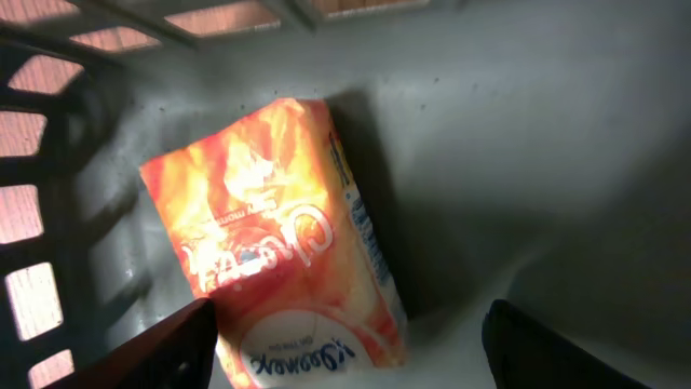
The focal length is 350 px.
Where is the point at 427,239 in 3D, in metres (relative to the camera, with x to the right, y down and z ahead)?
(0.025, 0.014, 0.110)

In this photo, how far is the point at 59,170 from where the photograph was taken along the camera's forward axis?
0.12 m

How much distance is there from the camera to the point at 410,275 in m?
0.11

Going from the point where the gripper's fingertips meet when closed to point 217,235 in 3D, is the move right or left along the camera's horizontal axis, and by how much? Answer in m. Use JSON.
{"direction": "left", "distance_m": 0.033}

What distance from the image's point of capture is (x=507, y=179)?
10.1 cm

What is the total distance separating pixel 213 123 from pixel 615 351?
5.66 inches

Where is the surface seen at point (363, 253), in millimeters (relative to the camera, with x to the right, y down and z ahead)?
(4, 14, 87)

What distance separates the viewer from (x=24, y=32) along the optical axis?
88mm

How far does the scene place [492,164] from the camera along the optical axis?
0.332 ft

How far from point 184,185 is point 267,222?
0.03 meters

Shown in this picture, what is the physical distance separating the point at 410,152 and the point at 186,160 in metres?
0.06

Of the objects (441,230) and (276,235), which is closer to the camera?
(276,235)

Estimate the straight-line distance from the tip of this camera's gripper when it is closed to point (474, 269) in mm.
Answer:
43

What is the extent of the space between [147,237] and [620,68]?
0.16 meters

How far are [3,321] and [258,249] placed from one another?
0.324 feet

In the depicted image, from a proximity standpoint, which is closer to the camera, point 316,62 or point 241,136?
point 241,136

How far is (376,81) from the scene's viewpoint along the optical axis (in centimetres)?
10.5

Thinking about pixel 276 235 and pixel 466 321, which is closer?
pixel 276 235

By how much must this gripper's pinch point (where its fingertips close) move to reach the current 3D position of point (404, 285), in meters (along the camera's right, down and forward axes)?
(0.019, -0.004, 0.019)

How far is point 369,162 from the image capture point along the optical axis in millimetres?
110

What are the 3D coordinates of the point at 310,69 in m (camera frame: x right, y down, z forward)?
(-0.011, -0.038, 0.107)

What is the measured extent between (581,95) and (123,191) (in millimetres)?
154

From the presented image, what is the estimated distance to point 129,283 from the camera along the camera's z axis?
0.458 ft

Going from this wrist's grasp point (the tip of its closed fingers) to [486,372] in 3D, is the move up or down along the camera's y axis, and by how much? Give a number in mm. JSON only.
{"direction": "down", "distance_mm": 24}

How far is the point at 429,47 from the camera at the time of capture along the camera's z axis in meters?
0.10
